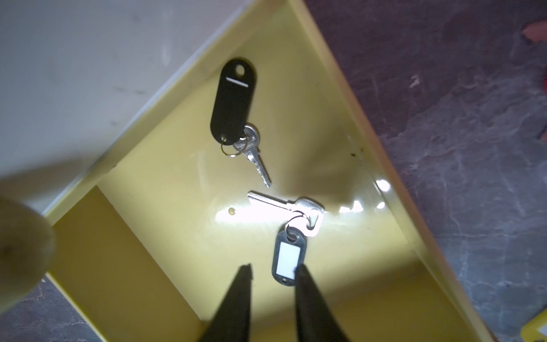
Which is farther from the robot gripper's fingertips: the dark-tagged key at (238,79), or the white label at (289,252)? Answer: the dark-tagged key
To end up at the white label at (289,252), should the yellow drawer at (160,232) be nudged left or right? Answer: right
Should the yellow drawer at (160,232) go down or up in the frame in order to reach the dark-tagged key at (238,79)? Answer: up
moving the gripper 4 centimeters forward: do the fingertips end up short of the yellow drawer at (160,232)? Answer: yep
